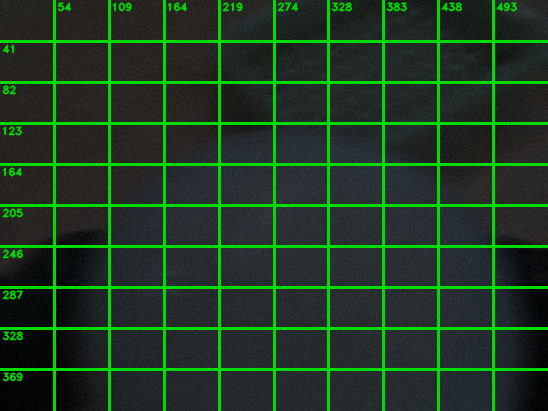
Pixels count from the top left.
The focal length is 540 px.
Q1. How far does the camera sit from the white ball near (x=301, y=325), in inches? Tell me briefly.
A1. 2.8 inches.

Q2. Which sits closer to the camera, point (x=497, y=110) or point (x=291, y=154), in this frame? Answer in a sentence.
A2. Point (x=291, y=154) sits closer.

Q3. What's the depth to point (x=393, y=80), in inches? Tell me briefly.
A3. Approximately 8.9 inches.

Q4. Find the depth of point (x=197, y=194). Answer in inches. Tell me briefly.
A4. Approximately 3.1 inches.

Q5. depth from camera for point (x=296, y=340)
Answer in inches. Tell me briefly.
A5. Depth: 2.7 inches.

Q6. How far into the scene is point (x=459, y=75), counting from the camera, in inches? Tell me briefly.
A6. Estimated at 9.2 inches.

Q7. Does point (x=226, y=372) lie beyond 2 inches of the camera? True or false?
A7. true

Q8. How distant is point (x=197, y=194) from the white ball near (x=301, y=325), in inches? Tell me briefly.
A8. ~0.9 inches

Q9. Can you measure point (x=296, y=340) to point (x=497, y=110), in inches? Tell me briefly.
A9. Looks like 7.2 inches.

